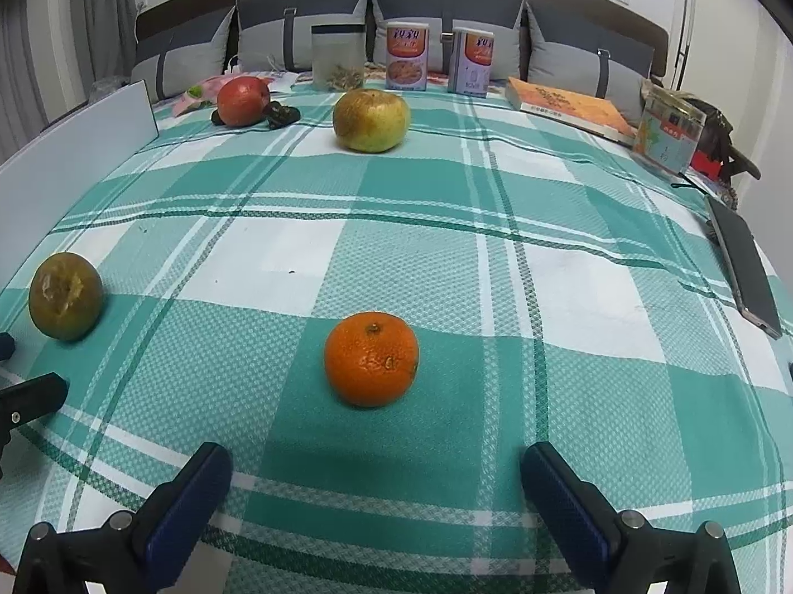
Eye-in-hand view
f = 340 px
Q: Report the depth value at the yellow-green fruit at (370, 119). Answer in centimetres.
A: About 22.0 centimetres.
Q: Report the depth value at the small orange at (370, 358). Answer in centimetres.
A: About 10.6 centimetres.
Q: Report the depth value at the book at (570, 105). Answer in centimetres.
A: About 37.4 centimetres.
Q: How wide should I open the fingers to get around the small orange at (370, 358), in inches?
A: About 1.2 inches.
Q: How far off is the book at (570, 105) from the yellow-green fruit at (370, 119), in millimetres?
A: Roughly 403 millimetres in a straight line.
